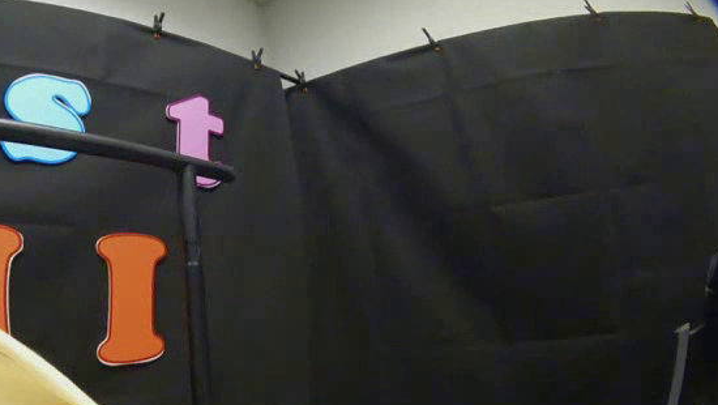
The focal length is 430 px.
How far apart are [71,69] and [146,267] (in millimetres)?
596

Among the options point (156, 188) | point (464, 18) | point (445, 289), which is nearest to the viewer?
point (156, 188)

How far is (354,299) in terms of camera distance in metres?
1.255

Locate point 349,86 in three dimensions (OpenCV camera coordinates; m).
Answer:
(-0.006, -0.483, 1.520)

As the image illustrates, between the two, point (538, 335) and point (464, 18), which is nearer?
point (538, 335)

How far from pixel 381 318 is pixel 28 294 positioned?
949 mm

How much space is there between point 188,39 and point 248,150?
469 millimetres

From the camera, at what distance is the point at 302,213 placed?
1430 mm

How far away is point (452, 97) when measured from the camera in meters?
1.317

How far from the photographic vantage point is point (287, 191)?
4.562 feet

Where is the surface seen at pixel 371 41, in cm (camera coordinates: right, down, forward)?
(14.9, -98.9, 216.5)

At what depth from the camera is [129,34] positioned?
0.996 m

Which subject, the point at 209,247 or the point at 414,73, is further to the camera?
the point at 414,73

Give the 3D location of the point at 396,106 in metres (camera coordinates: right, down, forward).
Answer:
(0.147, -0.365, 1.403)

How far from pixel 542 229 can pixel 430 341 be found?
47.3 centimetres

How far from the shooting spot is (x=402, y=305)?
3.908 ft

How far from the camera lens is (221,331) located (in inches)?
38.18

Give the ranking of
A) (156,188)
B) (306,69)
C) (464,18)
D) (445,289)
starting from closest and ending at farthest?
(156,188)
(445,289)
(464,18)
(306,69)

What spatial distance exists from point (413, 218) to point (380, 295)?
27.5 centimetres

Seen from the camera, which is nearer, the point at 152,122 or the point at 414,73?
the point at 152,122

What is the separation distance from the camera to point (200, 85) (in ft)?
3.866

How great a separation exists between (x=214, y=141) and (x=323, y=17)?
66.38 inches

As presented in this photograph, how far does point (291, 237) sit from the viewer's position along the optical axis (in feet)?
4.402
